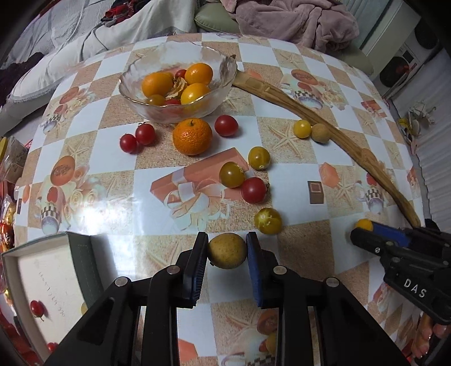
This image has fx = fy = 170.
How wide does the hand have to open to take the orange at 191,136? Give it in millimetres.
36 millimetres.
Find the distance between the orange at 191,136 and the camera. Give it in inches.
5.6 inches.
